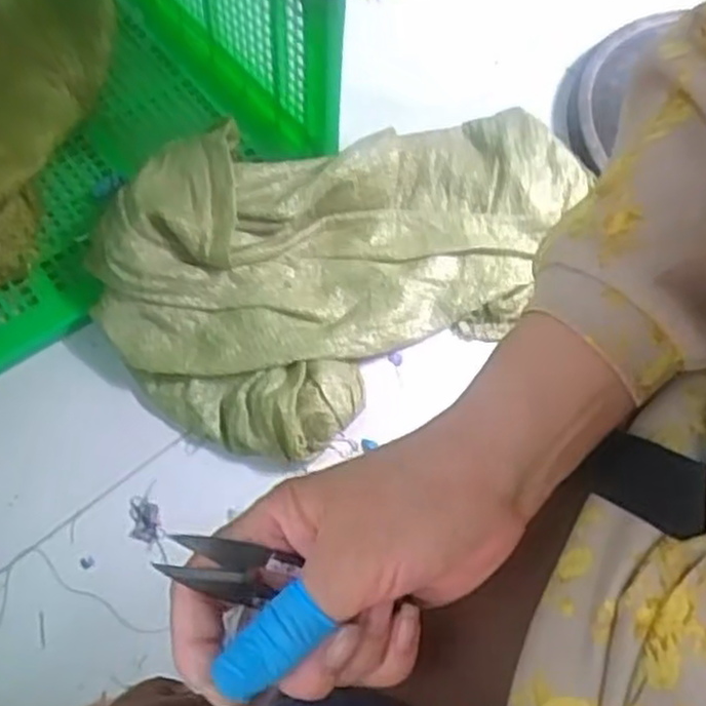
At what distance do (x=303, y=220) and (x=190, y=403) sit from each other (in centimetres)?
26.1

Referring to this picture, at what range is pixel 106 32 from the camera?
105.8 cm

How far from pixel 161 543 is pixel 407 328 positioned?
0.349 metres

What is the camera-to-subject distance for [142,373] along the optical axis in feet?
2.863

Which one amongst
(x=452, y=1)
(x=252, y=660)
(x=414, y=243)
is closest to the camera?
(x=252, y=660)

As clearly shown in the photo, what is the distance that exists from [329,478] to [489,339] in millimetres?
681

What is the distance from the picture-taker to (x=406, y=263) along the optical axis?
37.42 inches

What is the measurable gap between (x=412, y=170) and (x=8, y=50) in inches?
20.11

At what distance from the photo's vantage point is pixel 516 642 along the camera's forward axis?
1.076 feet

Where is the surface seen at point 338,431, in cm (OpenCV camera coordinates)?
(-1.6, 8.3, 85.2)

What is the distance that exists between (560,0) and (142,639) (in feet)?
3.552

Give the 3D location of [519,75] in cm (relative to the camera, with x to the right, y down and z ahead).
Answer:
(28.8, -47.9, 139.1)

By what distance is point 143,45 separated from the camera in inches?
42.96

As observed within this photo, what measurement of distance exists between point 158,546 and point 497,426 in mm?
599

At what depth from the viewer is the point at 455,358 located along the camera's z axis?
940 mm

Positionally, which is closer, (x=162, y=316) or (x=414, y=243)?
(x=162, y=316)

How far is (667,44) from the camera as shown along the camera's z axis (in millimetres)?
320

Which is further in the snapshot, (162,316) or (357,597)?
(162,316)

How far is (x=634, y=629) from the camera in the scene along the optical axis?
0.288m

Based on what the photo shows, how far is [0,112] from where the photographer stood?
0.950 m

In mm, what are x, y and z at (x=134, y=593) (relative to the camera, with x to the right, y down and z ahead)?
(-212, 234, 786)

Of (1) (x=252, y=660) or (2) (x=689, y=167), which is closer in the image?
(1) (x=252, y=660)

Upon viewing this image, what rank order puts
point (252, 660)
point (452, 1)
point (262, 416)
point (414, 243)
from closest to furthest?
1. point (252, 660)
2. point (262, 416)
3. point (414, 243)
4. point (452, 1)
